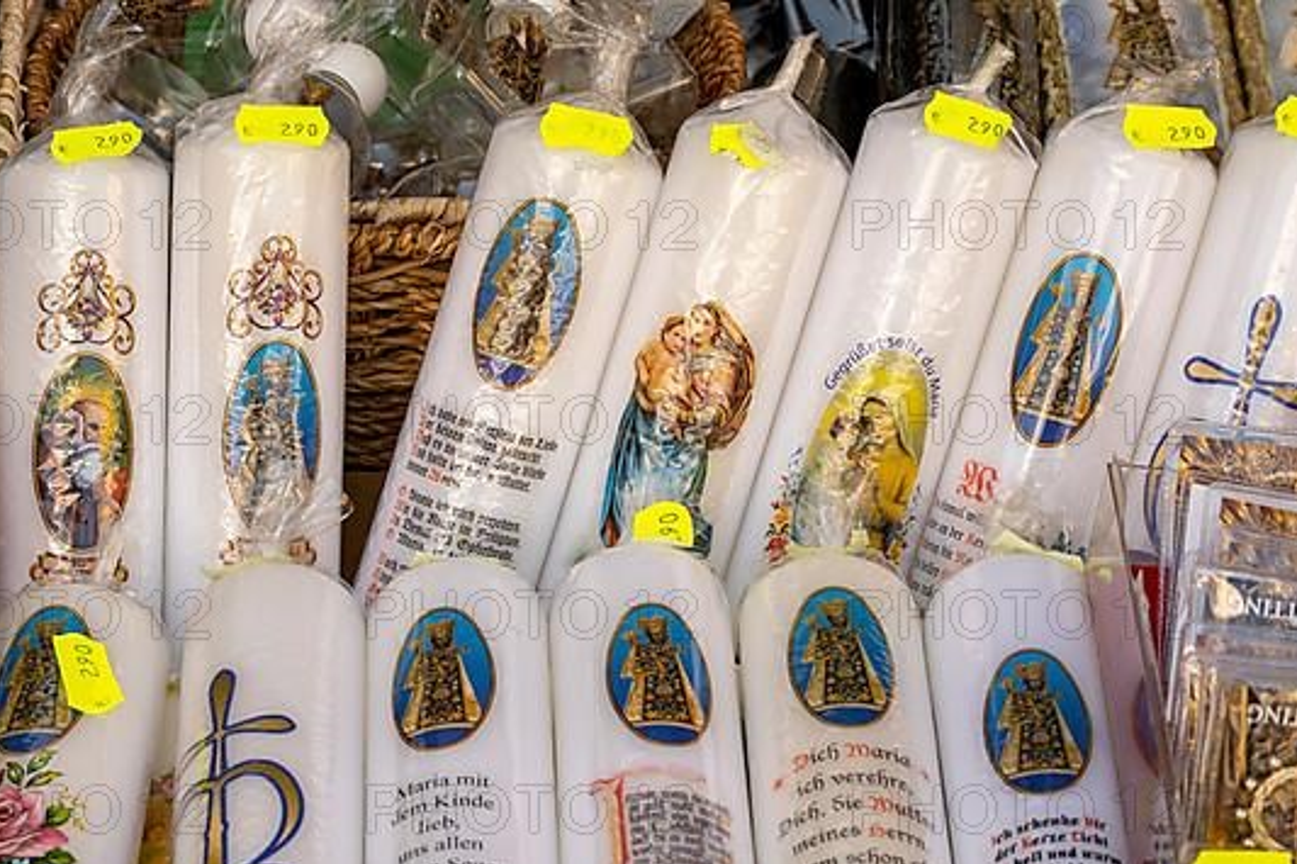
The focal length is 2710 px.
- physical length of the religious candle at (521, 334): 17 cm
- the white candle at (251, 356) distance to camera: 73 cm
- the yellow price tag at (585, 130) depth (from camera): 73 cm
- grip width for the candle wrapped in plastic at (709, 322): 5 cm
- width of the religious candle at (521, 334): 5 cm
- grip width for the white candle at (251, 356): 5 cm
